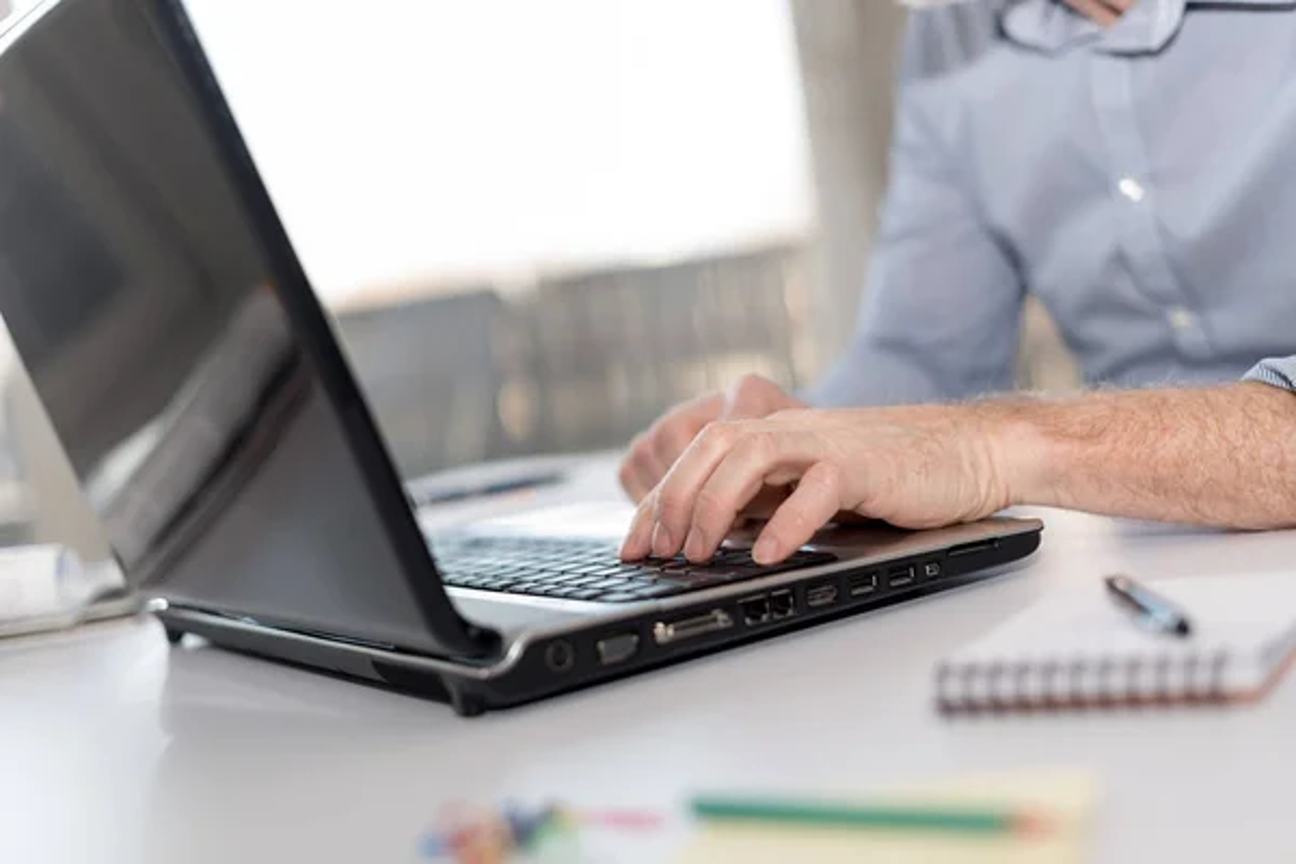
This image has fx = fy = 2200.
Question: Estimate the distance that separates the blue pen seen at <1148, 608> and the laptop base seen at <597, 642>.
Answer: The distance is about 0.226 m.

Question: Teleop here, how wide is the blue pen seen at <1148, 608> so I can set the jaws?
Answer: Best guess: 0.012 m.

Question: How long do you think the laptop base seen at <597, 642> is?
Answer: I'd say 0.372 m.

